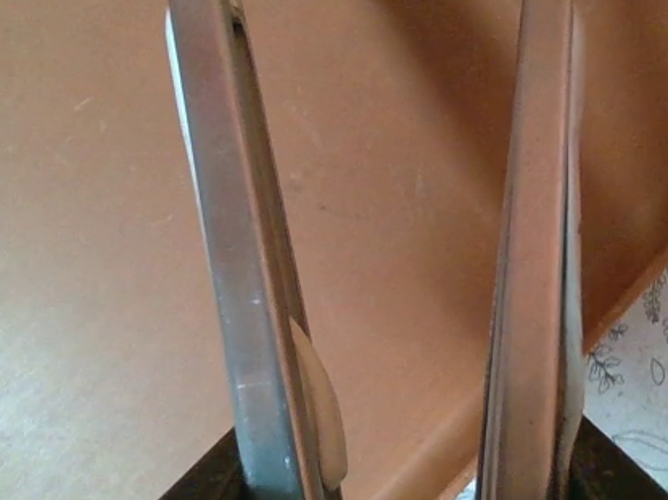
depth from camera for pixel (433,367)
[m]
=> ~0.151 metres
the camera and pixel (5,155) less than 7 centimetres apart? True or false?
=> false
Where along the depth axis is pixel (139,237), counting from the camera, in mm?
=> ~149 millimetres
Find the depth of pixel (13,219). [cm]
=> ~14.9 centimetres
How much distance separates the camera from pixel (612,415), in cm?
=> ~15.5 centimetres
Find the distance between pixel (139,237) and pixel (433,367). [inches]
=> ~3.0 inches
